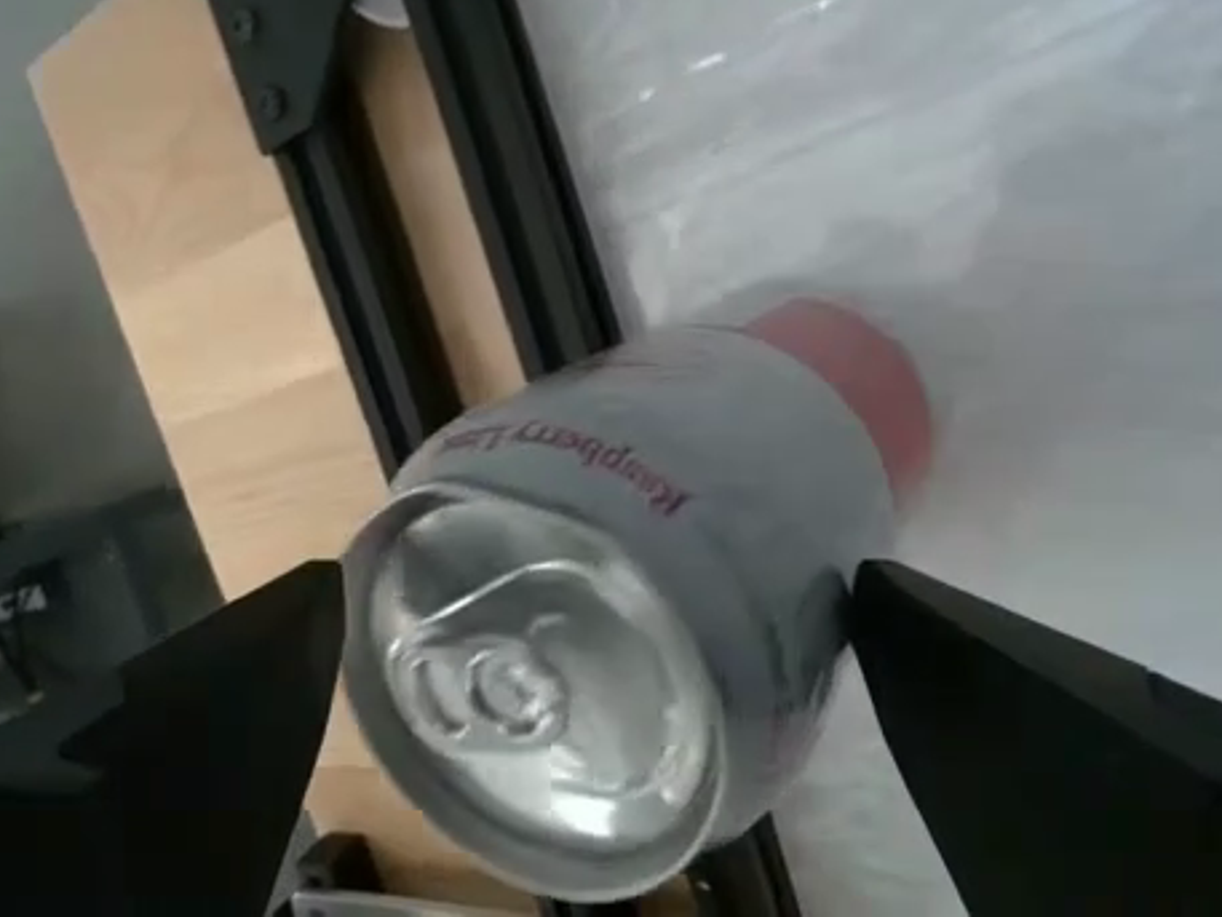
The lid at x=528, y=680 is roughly 51 mm across.
